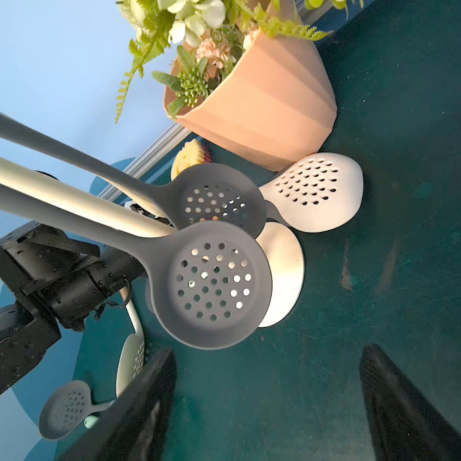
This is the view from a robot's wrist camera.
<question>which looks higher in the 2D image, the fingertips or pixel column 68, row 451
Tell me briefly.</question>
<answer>In the 2D image, the fingertips appear higher than pixel column 68, row 451.</answer>
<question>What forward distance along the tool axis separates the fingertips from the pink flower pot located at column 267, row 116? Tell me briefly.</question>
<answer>Something like 25.2 centimetres.</answer>
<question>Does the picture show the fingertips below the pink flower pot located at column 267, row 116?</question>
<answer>Yes.</answer>
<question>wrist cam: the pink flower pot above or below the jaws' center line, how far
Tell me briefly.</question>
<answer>Estimate: 5.1 centimetres up.</answer>
